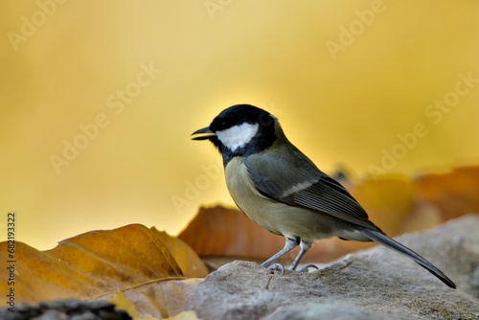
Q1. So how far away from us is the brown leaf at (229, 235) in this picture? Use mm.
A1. 377 mm or so.

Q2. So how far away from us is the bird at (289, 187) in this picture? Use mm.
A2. 362 mm or so.

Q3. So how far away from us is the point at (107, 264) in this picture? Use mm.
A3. 287 mm or so.

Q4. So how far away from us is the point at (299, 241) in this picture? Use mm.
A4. 363 mm or so.

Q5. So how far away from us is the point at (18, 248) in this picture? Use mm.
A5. 272 mm or so.

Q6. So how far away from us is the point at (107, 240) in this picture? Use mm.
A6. 292 mm or so.

